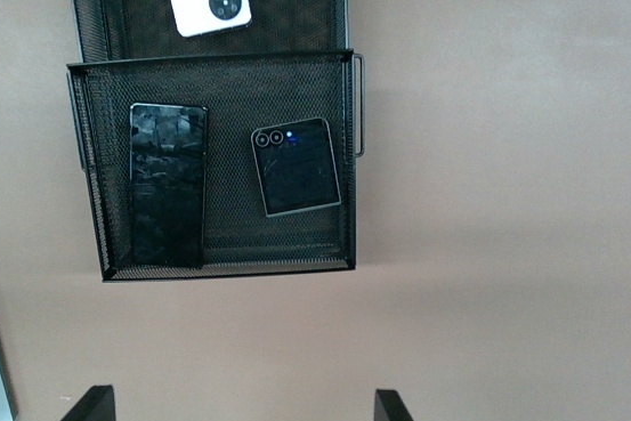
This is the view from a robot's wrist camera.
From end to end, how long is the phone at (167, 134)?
15.1 cm

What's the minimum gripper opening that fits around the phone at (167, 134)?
7.1 cm

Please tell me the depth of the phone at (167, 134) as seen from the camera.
40.3 cm

